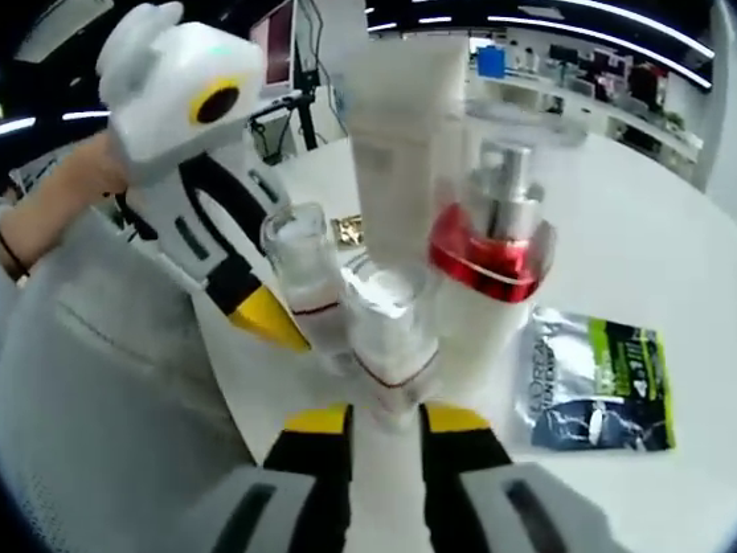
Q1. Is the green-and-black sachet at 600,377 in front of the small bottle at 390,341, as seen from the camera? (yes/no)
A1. No.

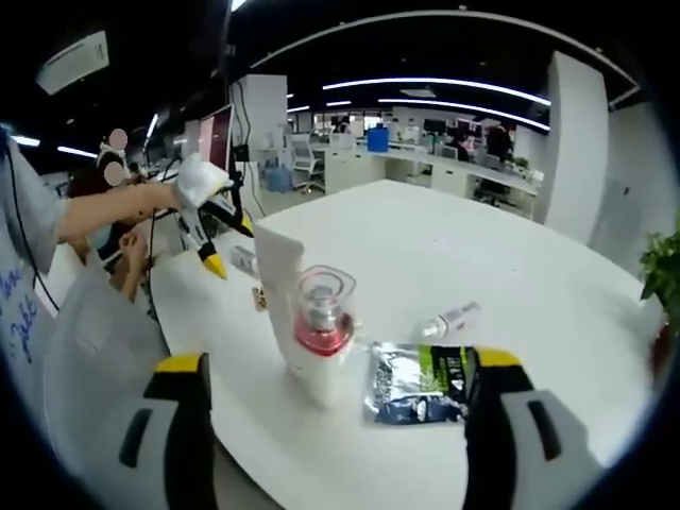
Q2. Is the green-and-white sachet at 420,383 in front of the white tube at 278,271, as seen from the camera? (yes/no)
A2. No.

